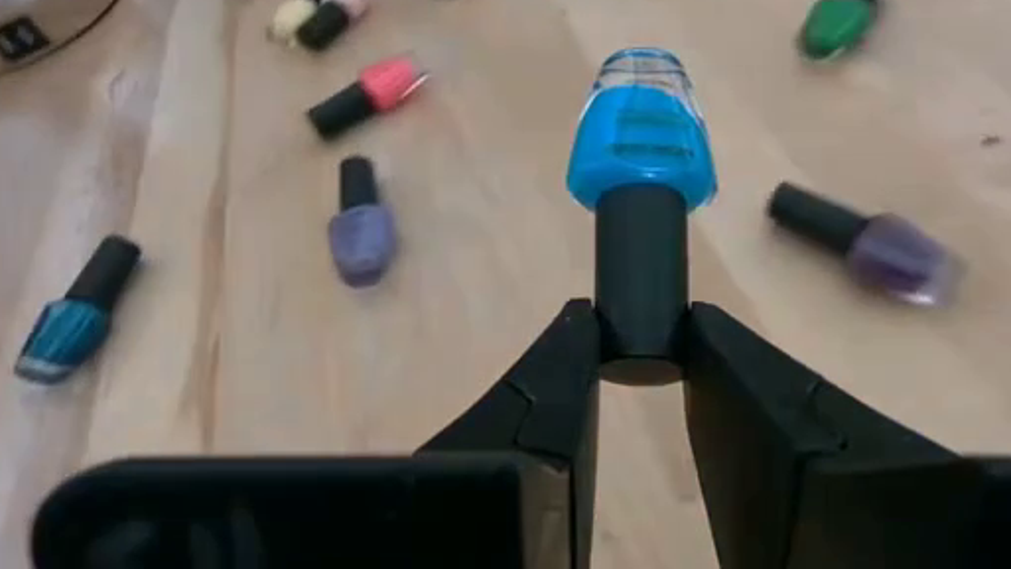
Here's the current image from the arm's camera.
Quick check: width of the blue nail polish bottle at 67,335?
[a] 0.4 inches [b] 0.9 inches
[b]
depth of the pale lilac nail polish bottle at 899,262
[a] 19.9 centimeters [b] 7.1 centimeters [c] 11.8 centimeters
[a]
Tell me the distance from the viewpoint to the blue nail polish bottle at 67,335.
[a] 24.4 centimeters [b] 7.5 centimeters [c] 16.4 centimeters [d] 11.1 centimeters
[a]
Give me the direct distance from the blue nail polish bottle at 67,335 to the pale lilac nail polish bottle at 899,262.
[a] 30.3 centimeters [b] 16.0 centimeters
[a]
